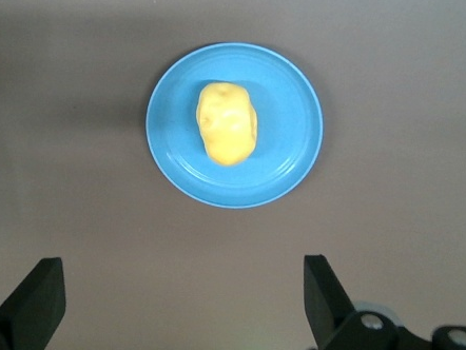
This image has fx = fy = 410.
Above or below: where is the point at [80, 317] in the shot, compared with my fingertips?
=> below
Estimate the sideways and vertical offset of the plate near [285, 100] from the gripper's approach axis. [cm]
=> 9.6 centimeters to the right, then 4.2 centimeters up
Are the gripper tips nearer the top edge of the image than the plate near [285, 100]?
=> no
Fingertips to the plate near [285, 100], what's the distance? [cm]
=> 31.4 centimeters
